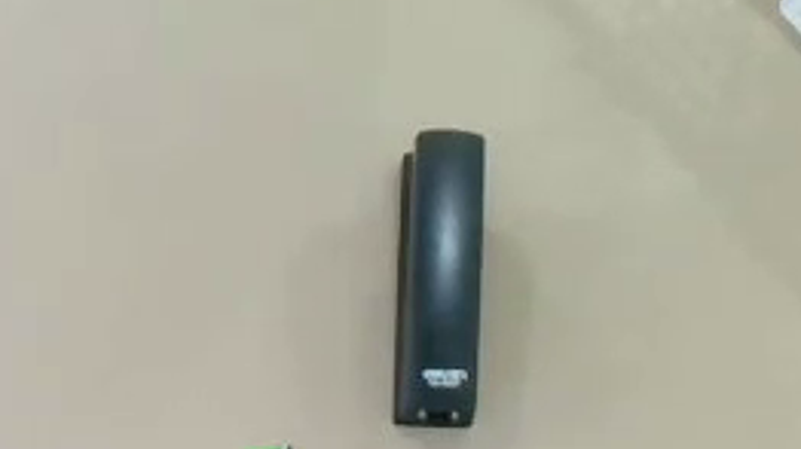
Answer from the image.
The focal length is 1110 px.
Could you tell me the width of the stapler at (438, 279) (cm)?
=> Around 3.3 cm
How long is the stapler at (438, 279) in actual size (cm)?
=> Around 11.6 cm
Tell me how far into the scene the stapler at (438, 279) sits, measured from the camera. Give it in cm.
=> Around 42.1 cm
